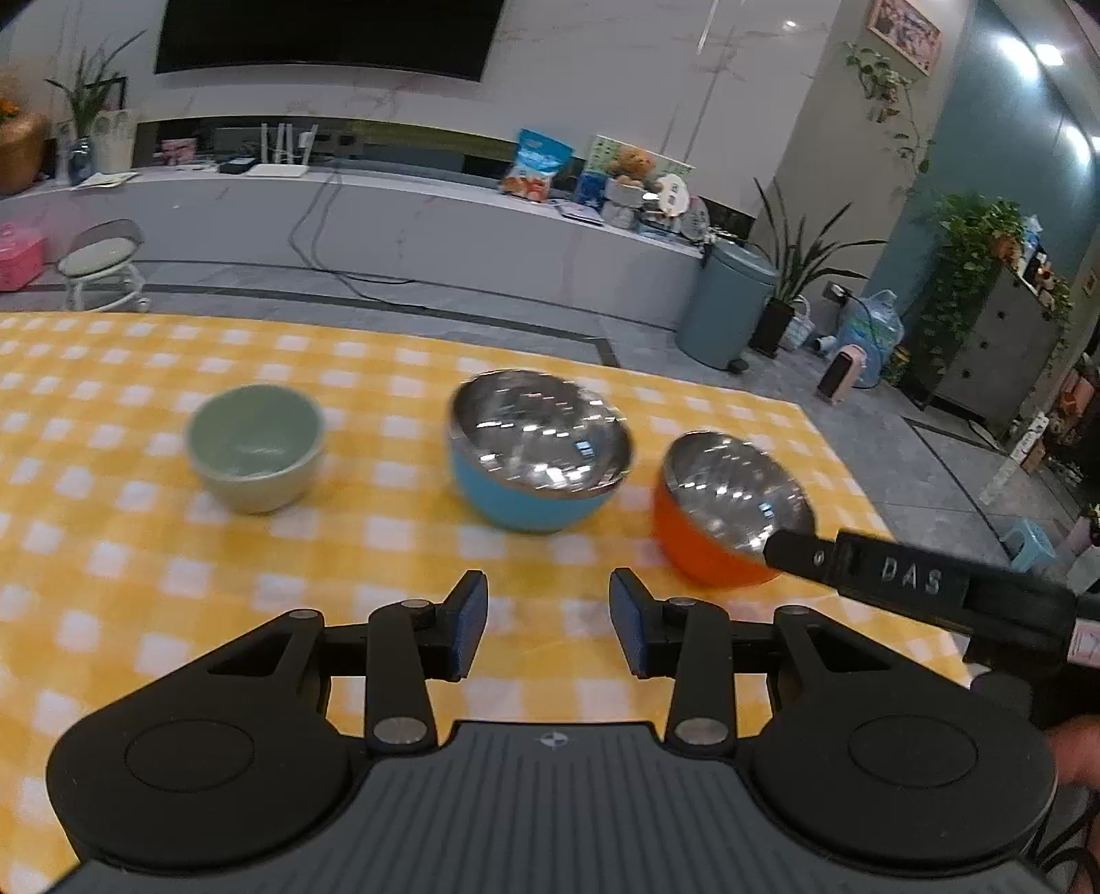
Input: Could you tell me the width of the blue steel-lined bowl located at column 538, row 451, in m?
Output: 0.127 m
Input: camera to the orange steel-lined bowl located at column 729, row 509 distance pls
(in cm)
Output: 38.3 cm
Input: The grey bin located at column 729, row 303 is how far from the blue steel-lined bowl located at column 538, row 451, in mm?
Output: 1433 mm
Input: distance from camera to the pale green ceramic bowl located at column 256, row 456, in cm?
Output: 32.2 cm
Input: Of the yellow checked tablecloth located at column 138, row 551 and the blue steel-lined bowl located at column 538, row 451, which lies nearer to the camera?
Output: the yellow checked tablecloth
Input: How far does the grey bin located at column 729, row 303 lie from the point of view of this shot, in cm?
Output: 157.6 cm
